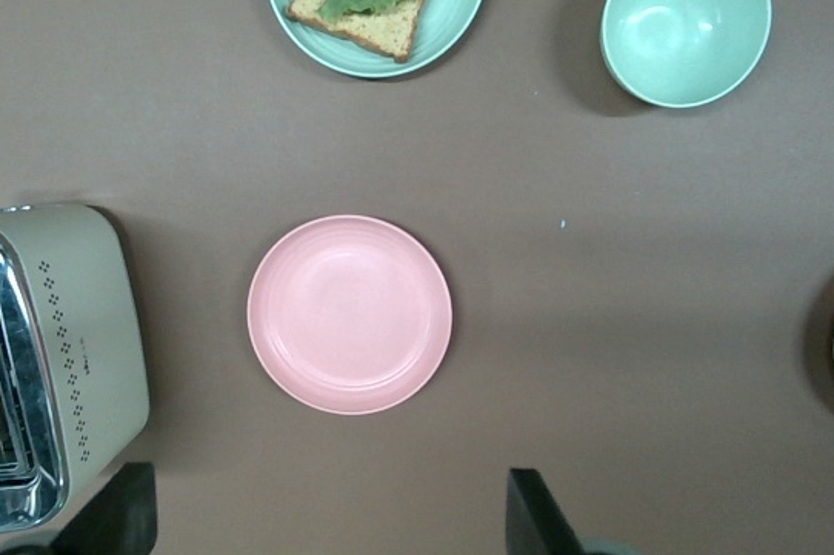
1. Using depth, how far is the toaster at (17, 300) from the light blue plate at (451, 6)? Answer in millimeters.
430 mm.
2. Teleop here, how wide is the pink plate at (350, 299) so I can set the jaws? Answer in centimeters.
20.0 cm.
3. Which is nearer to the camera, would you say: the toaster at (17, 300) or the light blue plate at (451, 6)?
The toaster.
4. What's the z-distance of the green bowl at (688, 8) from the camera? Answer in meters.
0.517 m.
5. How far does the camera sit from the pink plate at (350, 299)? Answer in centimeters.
59.5 cm.
